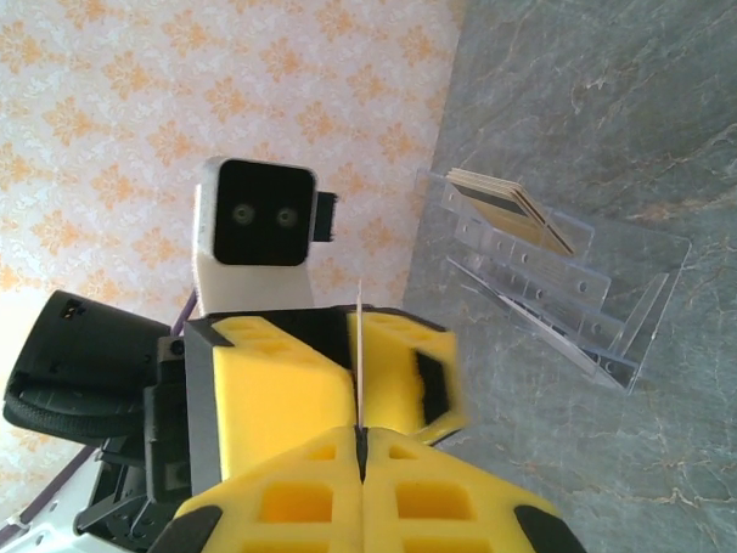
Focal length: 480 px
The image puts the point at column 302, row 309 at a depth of 8 inches.
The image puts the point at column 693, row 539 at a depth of 10 inches.
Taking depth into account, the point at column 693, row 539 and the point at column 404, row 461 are 10 inches apart.
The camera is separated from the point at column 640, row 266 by 12 inches.
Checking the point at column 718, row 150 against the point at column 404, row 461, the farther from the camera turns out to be the point at column 718, row 150.
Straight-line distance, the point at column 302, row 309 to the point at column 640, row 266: 9 inches.
